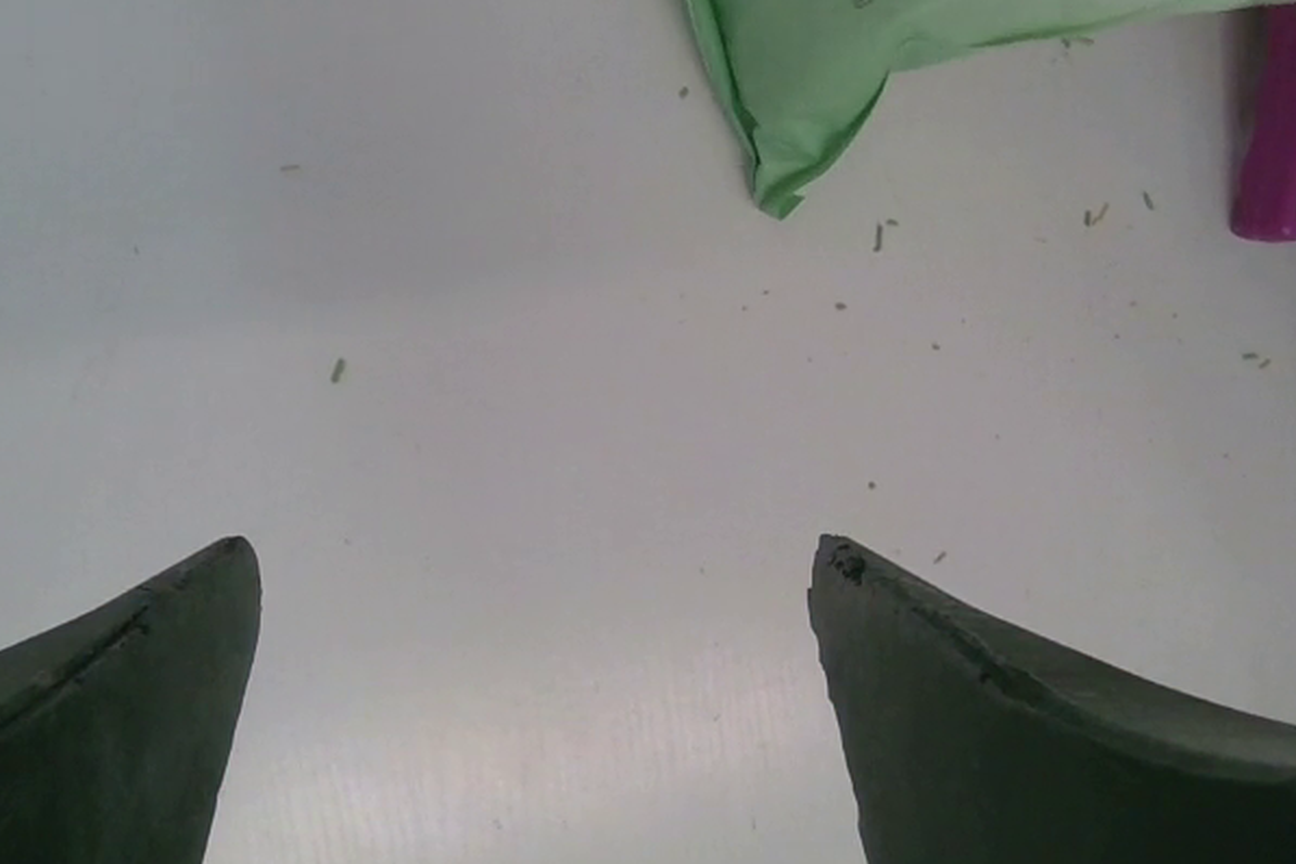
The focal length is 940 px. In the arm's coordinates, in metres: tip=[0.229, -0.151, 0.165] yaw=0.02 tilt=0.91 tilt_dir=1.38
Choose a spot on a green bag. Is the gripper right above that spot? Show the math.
Green bag: pixel (834, 3)
Going straight down, the gripper lands at: (416, 501)
Offset right in the picture ~ 0.123 m
Offset up in the picture ~ 0.153 m
Picture right, in the arm's axes = (cos(yaw), sin(yaw)) = (cos(0.02), sin(0.02)) = (1.000, 0.020)
Picture up, in the arm's axes = (-sin(yaw), cos(yaw)) = (-0.020, 1.000)
Move = offset right * picture right + offset up * picture up = 0.123 * (1.000, 0.020) + 0.153 * (-0.020, 1.000) = (0.120, 0.155) m
Target = tip + move = (0.229, -0.151) + (0.120, 0.155) = (0.349, 0.004) m
Distance to move = sqrt(0.120**2 + 0.155**2) = 0.196 m
Lined up (within 0.02 m)? 0.196 >= 0.02, so no
